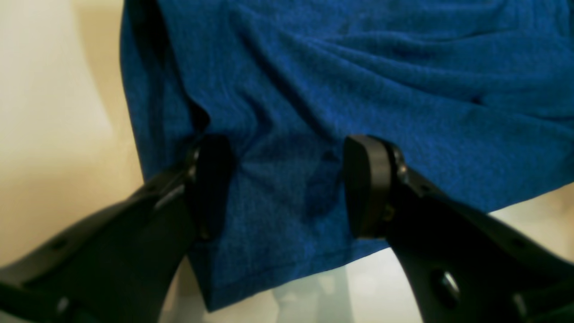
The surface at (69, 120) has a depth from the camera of 11.5 cm.
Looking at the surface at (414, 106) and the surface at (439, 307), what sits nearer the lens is the surface at (439, 307).
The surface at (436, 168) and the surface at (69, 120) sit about 18.9 cm from each other.
